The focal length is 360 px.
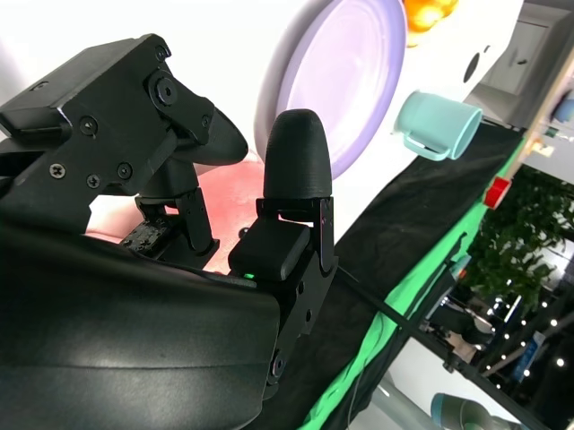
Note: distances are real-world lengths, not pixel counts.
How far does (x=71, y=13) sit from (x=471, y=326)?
9.866ft

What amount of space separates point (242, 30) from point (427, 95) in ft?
1.091

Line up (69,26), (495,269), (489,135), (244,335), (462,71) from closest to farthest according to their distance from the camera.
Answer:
(244,335) → (69,26) → (462,71) → (489,135) → (495,269)

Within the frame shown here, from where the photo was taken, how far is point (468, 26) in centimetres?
51.9

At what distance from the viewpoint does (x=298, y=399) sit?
2.441 feet

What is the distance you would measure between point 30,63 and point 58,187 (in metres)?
0.138

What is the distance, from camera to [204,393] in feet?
0.235

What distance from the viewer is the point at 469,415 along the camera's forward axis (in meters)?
1.139

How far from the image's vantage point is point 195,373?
6.9 centimetres

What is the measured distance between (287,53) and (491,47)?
0.549 metres

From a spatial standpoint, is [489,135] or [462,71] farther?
[489,135]

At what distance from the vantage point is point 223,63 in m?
0.241

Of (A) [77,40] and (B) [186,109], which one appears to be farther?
(A) [77,40]

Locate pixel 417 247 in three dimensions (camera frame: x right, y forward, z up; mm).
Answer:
(296, 818, -70)

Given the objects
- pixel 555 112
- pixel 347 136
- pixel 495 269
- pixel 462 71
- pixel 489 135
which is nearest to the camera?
pixel 347 136

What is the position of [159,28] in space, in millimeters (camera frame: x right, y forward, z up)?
(-73, 196, 106)

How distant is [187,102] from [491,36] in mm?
715

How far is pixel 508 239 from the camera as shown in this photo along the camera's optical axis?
123.37 inches

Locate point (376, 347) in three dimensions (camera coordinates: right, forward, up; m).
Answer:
(0.210, 0.854, -0.314)

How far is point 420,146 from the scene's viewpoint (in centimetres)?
50.1

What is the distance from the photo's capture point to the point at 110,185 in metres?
0.075

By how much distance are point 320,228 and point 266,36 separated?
19.4 centimetres

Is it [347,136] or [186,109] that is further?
[347,136]
